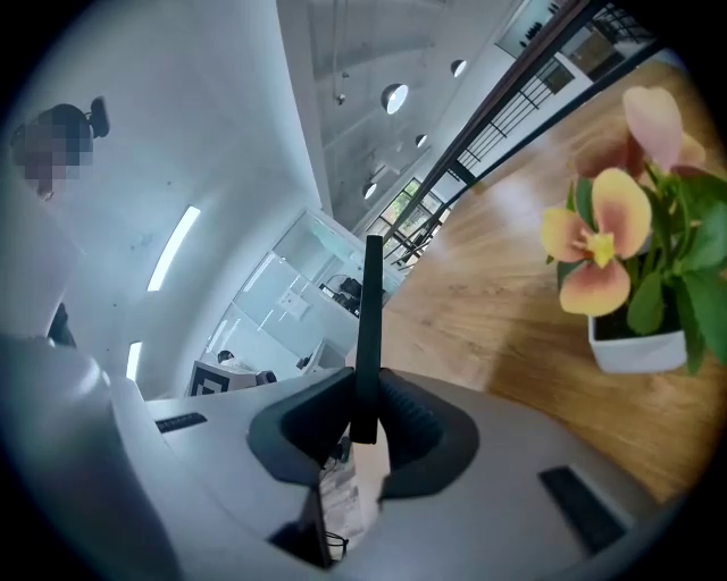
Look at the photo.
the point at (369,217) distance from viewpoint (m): 5.0
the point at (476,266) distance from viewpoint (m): 0.3
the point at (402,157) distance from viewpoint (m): 4.6
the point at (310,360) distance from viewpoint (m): 1.9
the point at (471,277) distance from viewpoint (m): 0.3
